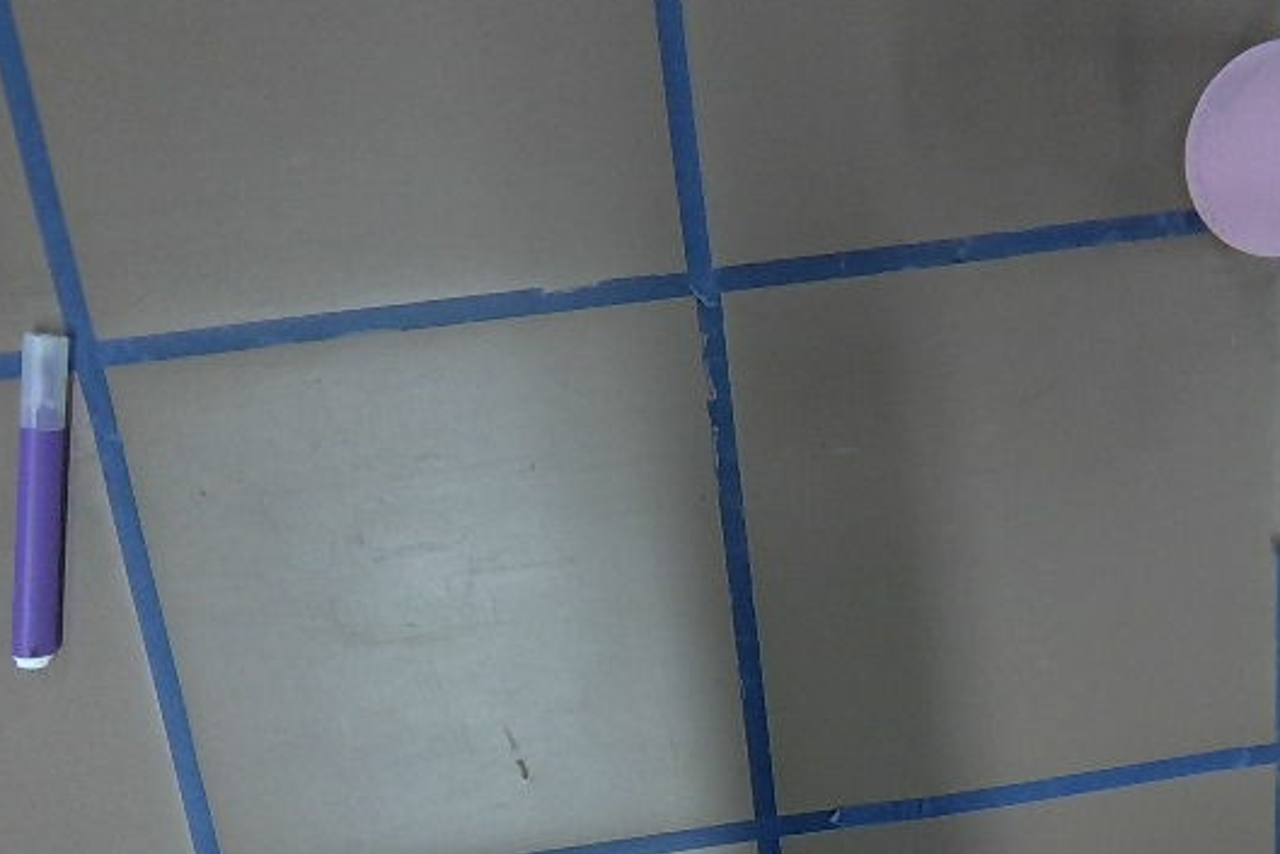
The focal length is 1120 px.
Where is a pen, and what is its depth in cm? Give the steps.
Location: (44, 352)
Opposite edges: (35, 669), (46, 335)
Size in the image = sqrt((46 - 35)^2 + (669 - 335)^2) = 334 px
Physical size ≈ 13.2 cm
Depth = focal length * physical size / size in the image = 1120 * 13.2 / 334 = 44.3 cm
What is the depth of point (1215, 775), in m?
0.51
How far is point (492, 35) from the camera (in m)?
0.42
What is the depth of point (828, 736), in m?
0.49
